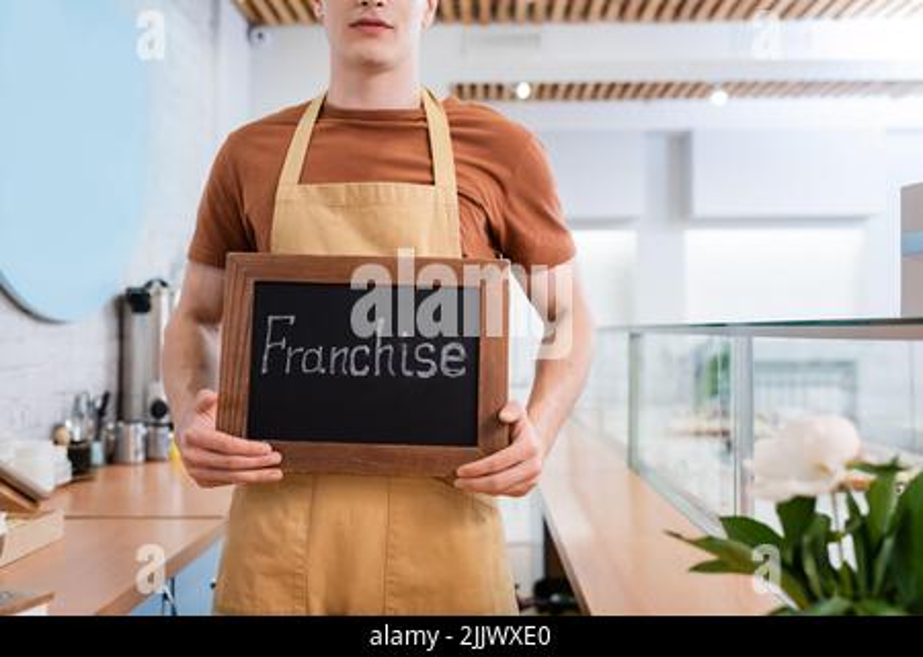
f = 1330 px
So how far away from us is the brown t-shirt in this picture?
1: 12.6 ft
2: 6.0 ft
2
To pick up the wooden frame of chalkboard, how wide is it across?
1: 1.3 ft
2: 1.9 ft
1
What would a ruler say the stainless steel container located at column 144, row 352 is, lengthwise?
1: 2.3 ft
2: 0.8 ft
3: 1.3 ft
3
